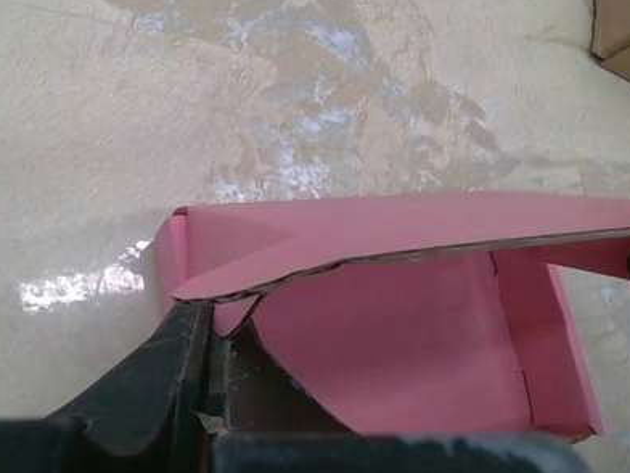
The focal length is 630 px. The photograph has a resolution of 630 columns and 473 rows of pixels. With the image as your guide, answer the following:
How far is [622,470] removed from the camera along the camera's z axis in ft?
0.792

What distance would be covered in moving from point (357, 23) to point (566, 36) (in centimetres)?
10.7

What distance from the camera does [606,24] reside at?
287 millimetres

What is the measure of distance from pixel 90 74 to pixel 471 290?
0.146 meters

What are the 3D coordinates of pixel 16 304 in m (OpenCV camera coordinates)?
(-0.084, 0.019, 0.170)

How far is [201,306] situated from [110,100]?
96mm

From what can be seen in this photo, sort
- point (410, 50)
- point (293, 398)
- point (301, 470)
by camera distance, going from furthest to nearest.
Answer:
point (410, 50) > point (293, 398) > point (301, 470)

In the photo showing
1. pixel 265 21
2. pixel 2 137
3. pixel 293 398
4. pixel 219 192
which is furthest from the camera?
pixel 265 21

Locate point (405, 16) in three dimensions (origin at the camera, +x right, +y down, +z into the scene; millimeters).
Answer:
(37, -89, 254)

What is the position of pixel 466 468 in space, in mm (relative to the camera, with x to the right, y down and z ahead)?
(8, 12, 34)

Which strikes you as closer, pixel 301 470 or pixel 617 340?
pixel 301 470

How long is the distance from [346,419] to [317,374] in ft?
0.054

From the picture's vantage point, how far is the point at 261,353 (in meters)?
0.105

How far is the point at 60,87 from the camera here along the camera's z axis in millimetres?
190

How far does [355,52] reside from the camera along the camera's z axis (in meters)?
0.240

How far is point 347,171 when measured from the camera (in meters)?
0.225

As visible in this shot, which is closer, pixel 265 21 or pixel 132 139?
pixel 132 139

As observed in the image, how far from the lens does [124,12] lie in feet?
0.672

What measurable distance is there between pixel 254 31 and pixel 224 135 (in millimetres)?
44

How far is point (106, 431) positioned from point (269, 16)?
0.188 metres

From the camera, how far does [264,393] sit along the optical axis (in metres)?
0.089

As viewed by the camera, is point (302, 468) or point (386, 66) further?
point (386, 66)

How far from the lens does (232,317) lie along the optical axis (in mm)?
124
